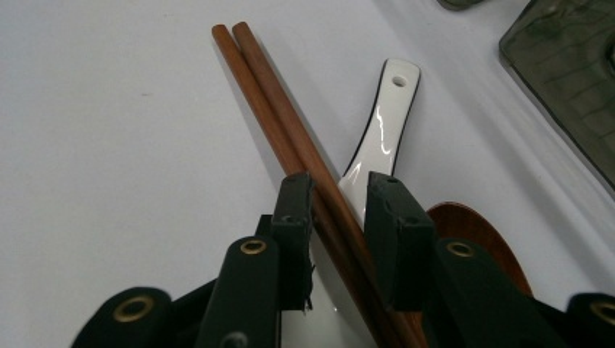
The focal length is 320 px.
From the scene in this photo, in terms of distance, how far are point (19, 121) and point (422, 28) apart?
0.197 m

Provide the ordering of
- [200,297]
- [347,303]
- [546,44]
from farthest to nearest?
[546,44] > [347,303] > [200,297]

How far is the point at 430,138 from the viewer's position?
136 millimetres

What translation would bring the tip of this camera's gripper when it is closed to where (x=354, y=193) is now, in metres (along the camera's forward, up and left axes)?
(-0.007, 0.000, -0.007)

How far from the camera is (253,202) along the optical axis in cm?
12.8

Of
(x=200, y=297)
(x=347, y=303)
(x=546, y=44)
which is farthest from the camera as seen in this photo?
(x=546, y=44)

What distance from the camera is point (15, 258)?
0.123 m

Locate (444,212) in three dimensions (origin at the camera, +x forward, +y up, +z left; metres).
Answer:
(0.095, -0.012, -0.041)

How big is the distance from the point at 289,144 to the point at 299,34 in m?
0.070

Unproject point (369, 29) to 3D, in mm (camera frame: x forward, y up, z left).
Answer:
(157, 72, -31)

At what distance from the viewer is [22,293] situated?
11.8 cm

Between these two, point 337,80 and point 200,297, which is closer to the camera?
point 200,297

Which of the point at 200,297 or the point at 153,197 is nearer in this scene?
the point at 200,297

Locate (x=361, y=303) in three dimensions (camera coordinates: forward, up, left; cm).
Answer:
(9.0, -3.7, -1.6)

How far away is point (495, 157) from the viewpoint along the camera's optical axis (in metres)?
0.132

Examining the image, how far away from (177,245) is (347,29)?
0.418ft

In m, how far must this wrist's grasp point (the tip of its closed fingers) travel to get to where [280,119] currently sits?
0.037

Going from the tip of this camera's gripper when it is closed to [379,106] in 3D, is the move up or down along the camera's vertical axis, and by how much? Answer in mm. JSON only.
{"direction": "up", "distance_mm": 37}

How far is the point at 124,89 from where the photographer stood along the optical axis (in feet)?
0.489

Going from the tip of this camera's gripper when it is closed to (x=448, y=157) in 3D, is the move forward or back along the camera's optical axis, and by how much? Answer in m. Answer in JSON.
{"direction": "forward", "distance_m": 0.020}

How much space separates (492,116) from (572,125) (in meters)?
0.029

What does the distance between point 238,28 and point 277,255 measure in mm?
129

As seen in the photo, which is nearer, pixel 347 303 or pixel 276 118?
pixel 347 303

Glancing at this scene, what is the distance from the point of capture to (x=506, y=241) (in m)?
0.121

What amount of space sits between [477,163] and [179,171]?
12.5 centimetres

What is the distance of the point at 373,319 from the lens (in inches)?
3.48

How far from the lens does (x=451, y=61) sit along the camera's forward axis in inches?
5.86
